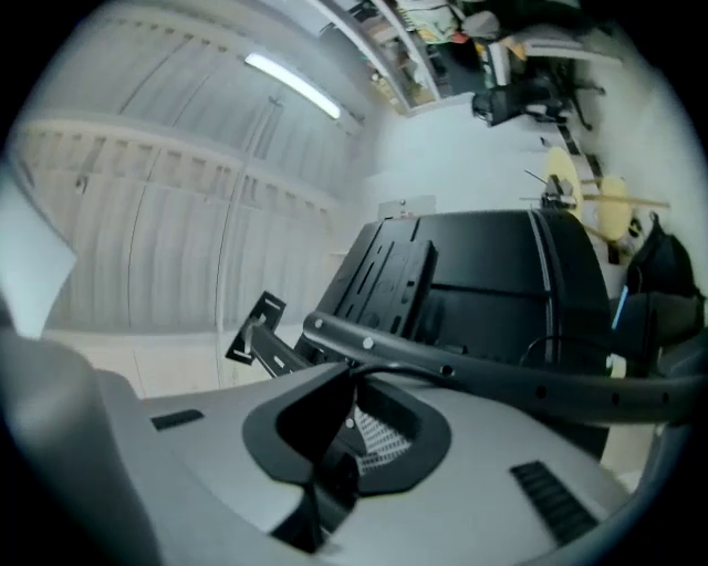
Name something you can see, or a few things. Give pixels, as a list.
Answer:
- cable (395, 369)

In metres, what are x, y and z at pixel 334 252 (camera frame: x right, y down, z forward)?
(-0.245, -0.382, 2.177)

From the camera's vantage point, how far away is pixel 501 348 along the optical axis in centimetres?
20.1

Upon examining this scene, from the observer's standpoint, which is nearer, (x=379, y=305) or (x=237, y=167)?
(x=379, y=305)

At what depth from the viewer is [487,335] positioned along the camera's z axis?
0.23 m

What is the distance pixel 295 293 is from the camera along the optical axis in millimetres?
1876

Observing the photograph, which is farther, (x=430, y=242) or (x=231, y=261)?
(x=231, y=261)

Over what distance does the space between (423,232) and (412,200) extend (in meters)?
1.35

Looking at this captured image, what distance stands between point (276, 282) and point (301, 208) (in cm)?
90.3

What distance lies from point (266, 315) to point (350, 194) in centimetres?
207.8

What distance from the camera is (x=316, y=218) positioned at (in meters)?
2.00

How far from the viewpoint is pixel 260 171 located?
1.25 meters

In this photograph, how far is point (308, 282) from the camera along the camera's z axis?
2.00 m

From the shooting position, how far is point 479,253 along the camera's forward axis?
0.32m

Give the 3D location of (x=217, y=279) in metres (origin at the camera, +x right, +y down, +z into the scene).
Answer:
(-1.145, -0.018, 1.173)

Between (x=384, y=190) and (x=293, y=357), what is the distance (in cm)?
197.7

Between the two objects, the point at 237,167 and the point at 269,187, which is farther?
the point at 269,187

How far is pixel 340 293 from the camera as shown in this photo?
0.50m
